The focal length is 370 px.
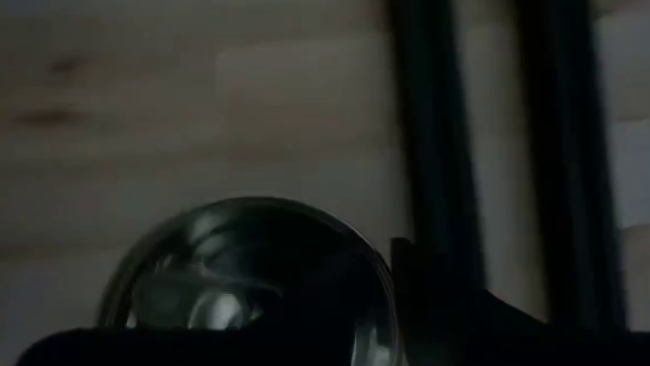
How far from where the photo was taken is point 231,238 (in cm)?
13.9

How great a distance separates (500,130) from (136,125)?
0.441ft

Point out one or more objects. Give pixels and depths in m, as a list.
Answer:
- shiny-topped tin (247, 277): 0.139 m

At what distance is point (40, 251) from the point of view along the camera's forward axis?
135 mm

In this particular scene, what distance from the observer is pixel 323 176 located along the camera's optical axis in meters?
0.141

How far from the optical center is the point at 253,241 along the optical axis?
14.0 centimetres

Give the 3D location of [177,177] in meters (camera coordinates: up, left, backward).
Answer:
(0.002, 0.053, -0.138)

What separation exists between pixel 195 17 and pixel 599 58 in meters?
0.149

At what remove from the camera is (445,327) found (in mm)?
63

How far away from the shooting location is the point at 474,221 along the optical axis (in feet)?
0.449

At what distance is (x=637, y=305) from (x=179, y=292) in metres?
0.175

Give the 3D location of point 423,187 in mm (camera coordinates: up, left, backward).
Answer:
(-2, -37, -137)

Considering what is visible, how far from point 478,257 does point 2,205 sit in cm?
17.2

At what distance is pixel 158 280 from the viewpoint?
136 millimetres

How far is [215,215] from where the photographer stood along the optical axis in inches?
5.45
